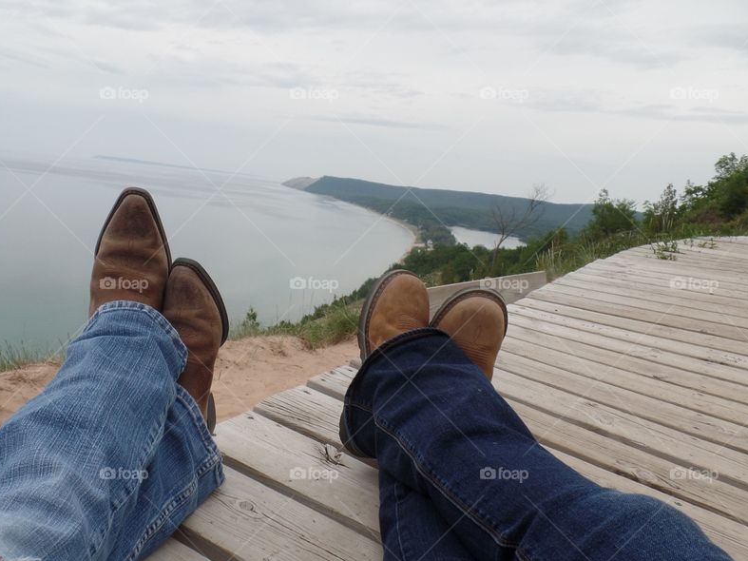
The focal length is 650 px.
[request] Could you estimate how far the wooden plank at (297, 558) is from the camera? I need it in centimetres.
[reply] Roughly 71.4 cm.
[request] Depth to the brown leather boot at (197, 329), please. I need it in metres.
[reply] I'd say 0.873 m.
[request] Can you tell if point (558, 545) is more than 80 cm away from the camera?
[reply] no
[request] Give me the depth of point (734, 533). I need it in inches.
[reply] I'd estimate 30.6 in.
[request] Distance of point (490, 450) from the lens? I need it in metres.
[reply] About 0.663 m.
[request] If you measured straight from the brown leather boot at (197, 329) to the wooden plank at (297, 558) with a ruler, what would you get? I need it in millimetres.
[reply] About 330 mm.
